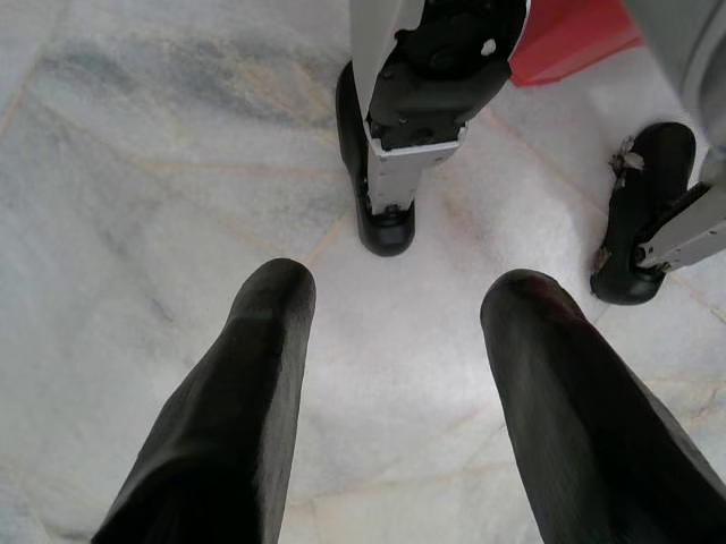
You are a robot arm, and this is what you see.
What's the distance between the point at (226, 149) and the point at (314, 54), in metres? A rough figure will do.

0.13 m.

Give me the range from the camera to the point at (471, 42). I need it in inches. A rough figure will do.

8 in.

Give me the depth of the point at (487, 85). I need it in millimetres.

221 mm.

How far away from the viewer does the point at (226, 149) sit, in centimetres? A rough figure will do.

49 cm.

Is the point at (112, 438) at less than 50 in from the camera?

Yes.

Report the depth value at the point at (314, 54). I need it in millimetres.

472 mm.

